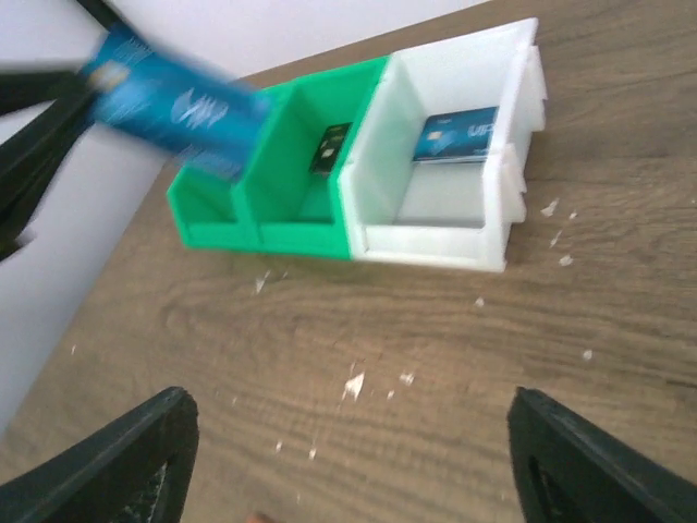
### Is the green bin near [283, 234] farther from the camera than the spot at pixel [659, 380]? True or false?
true

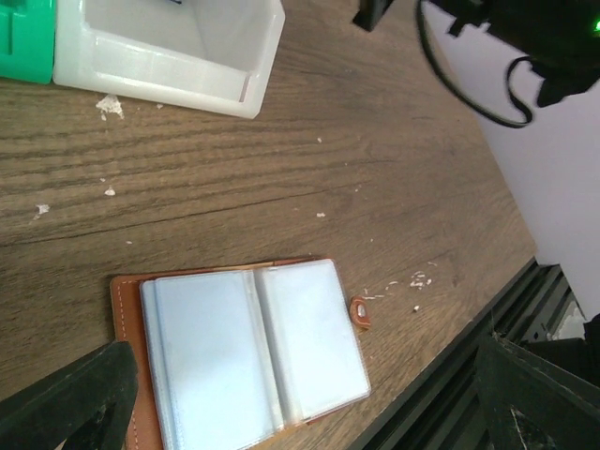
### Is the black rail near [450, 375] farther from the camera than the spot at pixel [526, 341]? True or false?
false

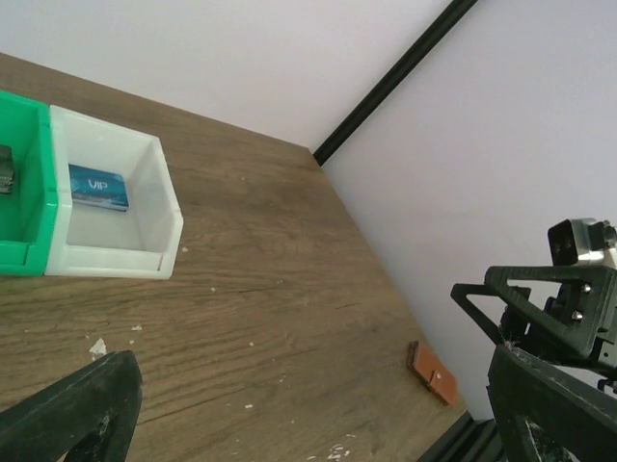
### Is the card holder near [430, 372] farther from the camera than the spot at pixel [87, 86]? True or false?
true

